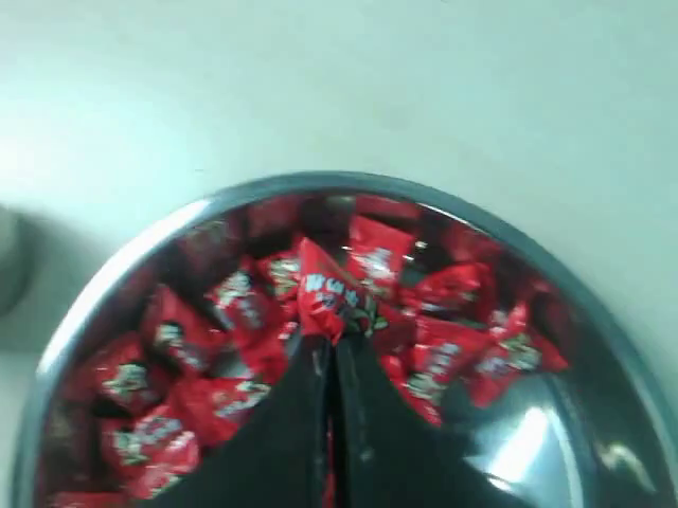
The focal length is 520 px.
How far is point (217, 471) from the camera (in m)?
0.07
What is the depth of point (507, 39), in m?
0.26
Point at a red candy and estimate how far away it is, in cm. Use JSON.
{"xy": [379, 248], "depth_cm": 21.6}
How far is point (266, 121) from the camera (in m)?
0.26
